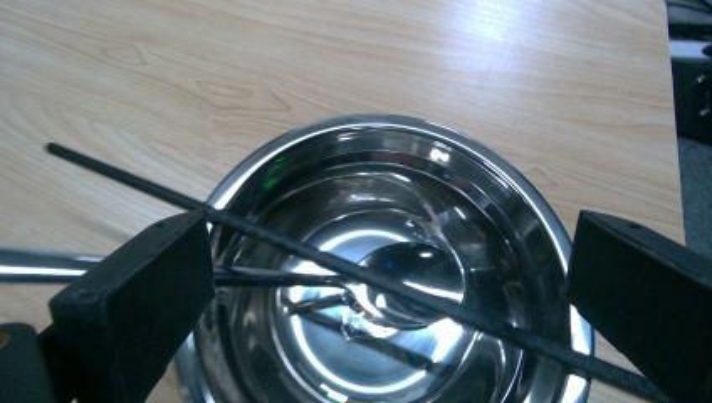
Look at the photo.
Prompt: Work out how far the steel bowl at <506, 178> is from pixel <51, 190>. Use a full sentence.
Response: The steel bowl at <506, 178> and pixel <51, 190> are 21.9 cm apart.

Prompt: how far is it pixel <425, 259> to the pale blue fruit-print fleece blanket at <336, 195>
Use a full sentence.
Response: I don't see any pale blue fruit-print fleece blanket in this image.

